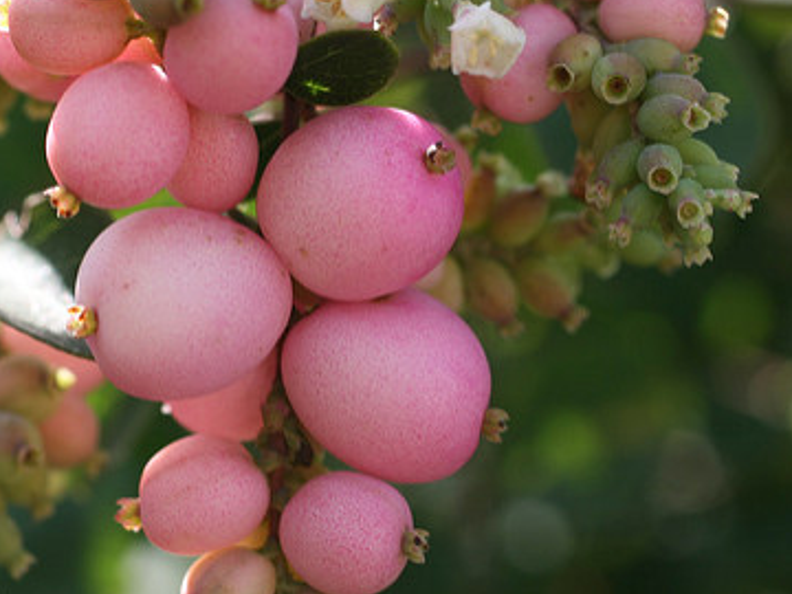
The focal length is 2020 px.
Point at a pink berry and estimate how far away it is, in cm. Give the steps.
Location: (181, 302)
Opposite edges: (78, 302), (291, 298)
Size in pixels = √((291 - 78)² + (302 - 298)²) = 213 px
Physical size ≈ 1.2 cm
Depth = focal length × physical size / size in pixels = 2020 × 1.2 / 213 = 11.4 cm
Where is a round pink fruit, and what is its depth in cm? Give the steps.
Location: (359, 203)
Opposite edges: (262, 227), (458, 179)
Size in pixels = √((458 - 262)² + (227 - 179)²) = 202 px
Physical size ≈ 1.1 cm
Depth = focal length × physical size / size in pixels = 2020 × 1.1 / 202 = 11.0 cm
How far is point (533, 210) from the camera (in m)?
0.133
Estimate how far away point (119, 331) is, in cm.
11.1
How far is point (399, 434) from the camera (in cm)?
11.4
